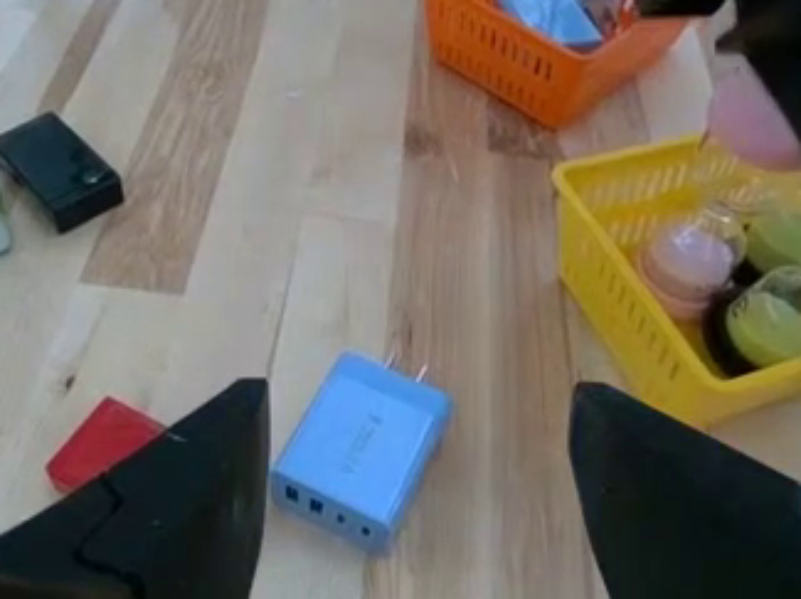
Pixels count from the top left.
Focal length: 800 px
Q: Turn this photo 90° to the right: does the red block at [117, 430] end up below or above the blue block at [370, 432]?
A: above
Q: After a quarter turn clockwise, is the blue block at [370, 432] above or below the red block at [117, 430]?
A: below
